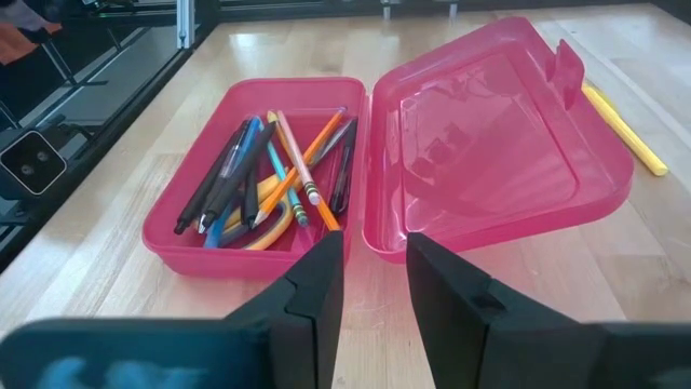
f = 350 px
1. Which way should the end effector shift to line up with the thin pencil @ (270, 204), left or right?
Easy: left.
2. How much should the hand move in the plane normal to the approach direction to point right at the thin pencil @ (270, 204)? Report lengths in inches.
Move the gripper 2.5in left and 1.5in down.
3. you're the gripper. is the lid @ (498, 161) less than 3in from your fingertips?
No
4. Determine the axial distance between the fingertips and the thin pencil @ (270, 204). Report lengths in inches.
5.3in along the approach axis.
